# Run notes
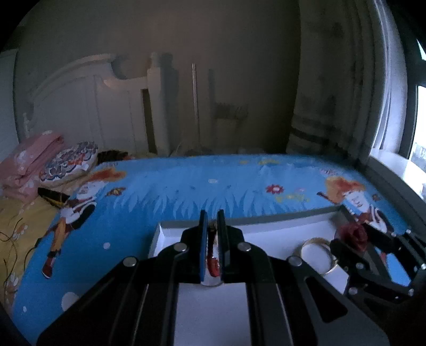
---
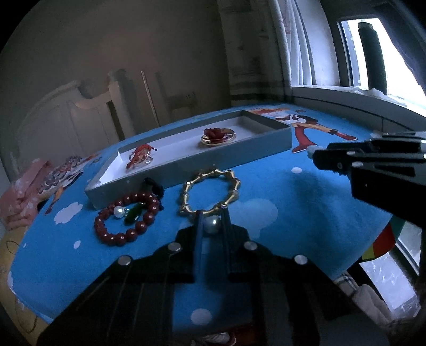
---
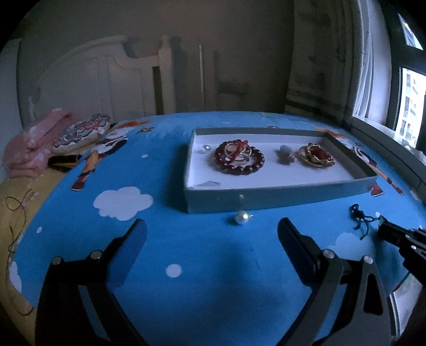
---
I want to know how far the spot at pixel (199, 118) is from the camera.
17.9in

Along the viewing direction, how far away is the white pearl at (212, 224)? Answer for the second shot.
4.5in

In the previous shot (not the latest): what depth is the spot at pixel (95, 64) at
26.8in

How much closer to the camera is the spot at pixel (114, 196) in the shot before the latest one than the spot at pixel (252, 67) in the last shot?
24.6in

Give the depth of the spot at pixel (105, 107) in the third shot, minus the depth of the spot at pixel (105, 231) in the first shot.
25.0in

